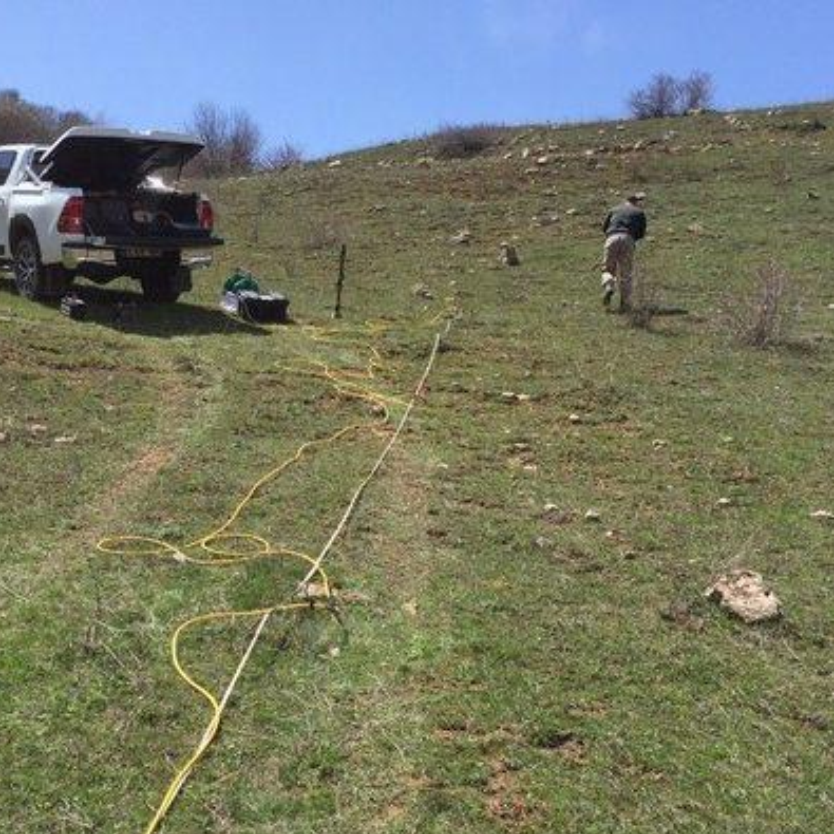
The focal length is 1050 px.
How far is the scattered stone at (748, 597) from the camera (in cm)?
502.0
